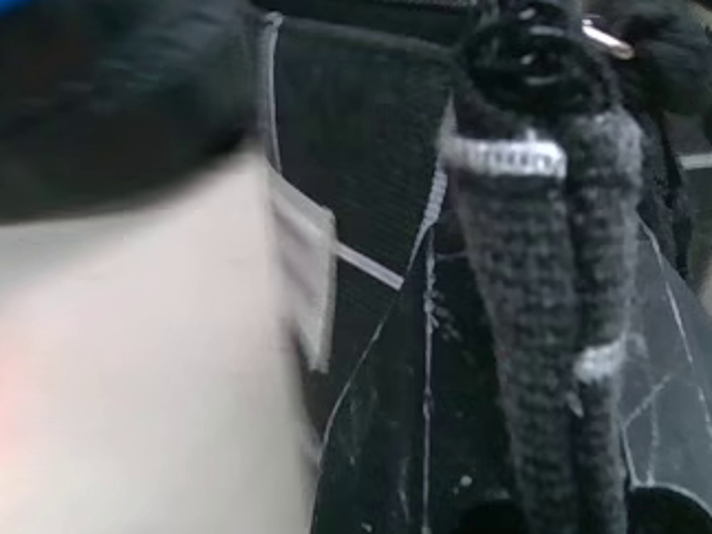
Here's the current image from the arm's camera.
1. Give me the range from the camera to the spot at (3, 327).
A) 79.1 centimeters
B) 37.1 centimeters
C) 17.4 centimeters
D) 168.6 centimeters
B) 37.1 centimeters
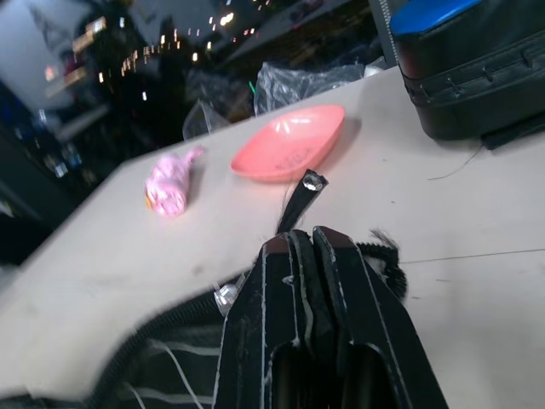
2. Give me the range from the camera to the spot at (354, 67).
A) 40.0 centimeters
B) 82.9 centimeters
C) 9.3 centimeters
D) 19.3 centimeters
B) 82.9 centimeters
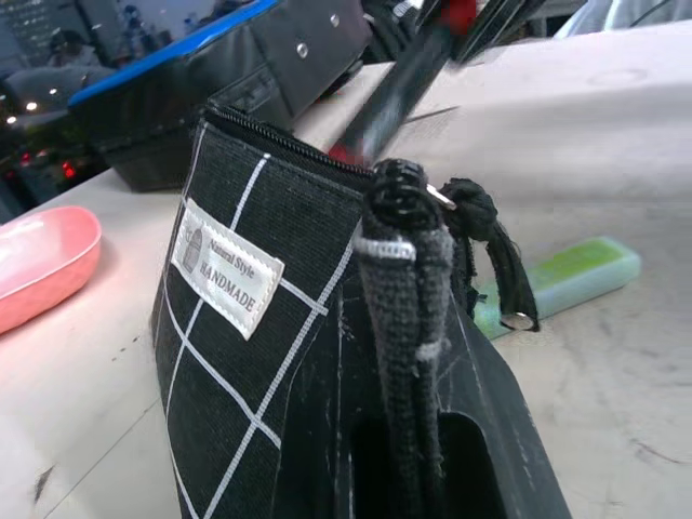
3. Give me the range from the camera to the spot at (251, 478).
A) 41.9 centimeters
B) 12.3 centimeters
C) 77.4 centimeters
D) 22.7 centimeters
B) 12.3 centimeters
